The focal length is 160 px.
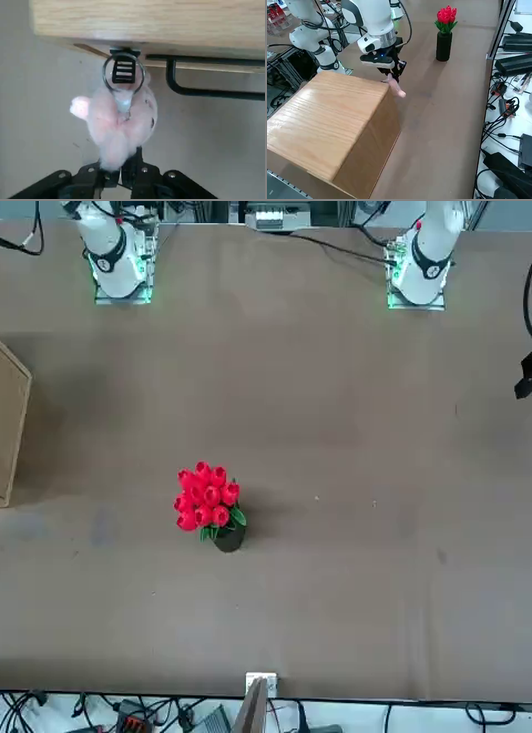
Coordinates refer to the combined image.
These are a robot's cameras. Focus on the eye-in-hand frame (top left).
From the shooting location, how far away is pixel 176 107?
40.6cm

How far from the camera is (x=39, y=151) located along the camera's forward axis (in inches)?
17.20

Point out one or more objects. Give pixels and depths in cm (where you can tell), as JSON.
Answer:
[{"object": "hook", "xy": [195, 89], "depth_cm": 14.5}, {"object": "pink doll", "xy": [120, 124]}]

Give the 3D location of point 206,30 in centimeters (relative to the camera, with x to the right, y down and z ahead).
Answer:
(3.1, -2.9, 6.7)

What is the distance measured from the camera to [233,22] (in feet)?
0.215

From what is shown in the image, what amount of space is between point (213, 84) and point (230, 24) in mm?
363

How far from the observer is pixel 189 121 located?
411 millimetres

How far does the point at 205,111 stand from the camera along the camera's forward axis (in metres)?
0.406

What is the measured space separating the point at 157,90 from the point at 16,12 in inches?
14.93

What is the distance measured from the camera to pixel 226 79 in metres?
0.391

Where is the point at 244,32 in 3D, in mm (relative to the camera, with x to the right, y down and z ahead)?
(46, -29, 66)

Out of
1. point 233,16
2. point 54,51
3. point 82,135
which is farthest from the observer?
point 82,135

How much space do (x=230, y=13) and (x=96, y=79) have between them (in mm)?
358

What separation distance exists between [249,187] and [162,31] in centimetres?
56.0

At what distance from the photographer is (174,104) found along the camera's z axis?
40.4cm

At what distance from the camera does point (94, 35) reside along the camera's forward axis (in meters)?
0.069

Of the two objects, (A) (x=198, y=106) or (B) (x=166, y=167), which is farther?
(B) (x=166, y=167)

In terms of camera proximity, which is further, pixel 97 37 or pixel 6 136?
pixel 6 136
